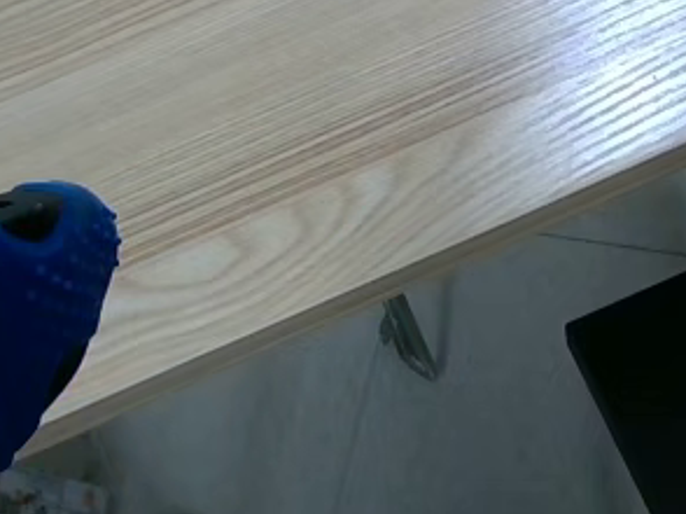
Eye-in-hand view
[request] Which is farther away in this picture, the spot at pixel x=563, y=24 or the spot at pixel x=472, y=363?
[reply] the spot at pixel x=472, y=363
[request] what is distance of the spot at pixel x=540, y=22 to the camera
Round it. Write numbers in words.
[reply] twenty-nine centimetres
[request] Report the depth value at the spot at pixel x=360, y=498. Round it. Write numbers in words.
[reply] ninety-nine centimetres
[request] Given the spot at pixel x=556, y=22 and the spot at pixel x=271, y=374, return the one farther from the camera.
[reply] the spot at pixel x=271, y=374
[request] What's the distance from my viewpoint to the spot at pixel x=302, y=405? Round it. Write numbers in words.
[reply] one hundred four centimetres
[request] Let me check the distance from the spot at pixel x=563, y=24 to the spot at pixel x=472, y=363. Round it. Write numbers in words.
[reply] seventy-five centimetres
